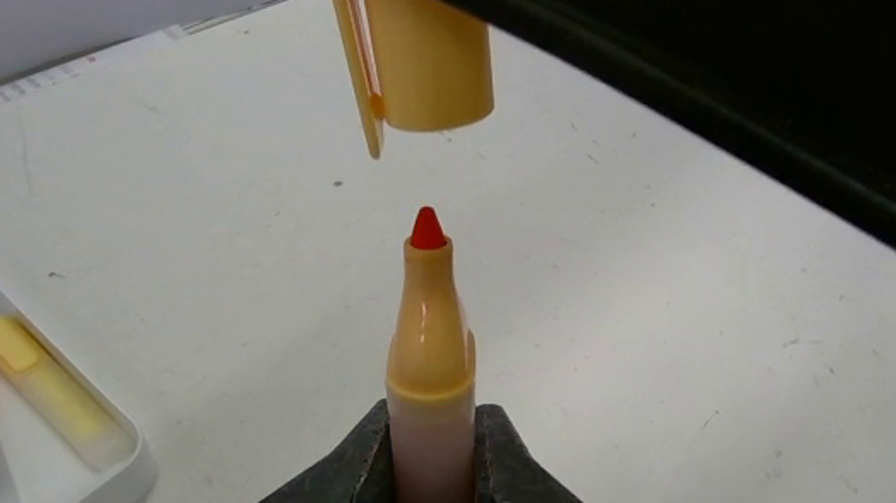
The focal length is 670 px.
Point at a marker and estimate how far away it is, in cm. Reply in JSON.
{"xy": [431, 358], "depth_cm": 10.2}
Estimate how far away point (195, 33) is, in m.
0.593
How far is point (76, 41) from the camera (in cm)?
56.0
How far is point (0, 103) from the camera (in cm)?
50.5
